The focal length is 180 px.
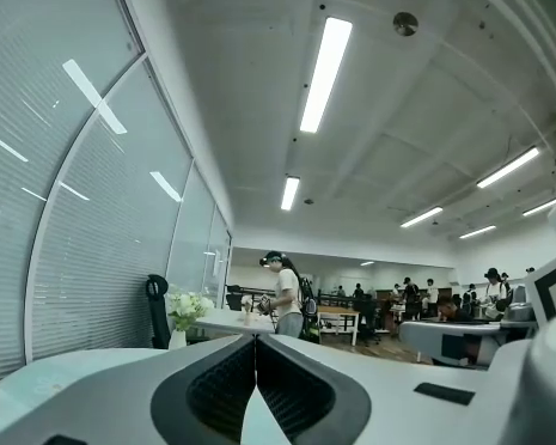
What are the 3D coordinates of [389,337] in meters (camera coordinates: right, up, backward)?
(2.924, -2.835, -3.712)

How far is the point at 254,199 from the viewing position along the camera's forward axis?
498.6 cm

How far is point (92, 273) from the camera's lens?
0.592 m

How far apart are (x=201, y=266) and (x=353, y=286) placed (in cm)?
457.1

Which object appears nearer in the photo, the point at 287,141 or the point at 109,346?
the point at 109,346

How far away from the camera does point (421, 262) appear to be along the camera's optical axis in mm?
5262

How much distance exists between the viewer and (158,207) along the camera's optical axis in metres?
1.210

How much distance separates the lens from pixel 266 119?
274.5 cm

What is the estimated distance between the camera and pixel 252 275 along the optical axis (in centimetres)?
488.8

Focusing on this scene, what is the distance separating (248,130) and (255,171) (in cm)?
111.4

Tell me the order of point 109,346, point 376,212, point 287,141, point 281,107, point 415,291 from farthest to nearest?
point 376,212
point 415,291
point 287,141
point 281,107
point 109,346

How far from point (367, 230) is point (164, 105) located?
5.607 m

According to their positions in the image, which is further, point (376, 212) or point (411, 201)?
point (376, 212)

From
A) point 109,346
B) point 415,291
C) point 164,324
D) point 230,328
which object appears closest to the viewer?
point 109,346

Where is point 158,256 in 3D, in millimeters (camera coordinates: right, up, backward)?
(-943, -253, -1229)

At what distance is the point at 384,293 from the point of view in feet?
16.603

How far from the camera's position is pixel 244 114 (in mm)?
2643

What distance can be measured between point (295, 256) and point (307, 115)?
3.954m

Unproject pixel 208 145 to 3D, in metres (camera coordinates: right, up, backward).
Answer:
(-0.891, 1.040, -2.221)

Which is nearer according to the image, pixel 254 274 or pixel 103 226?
pixel 103 226

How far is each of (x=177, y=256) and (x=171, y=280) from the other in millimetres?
243

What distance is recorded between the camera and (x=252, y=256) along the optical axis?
500.0cm

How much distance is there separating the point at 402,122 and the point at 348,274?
13.544 feet
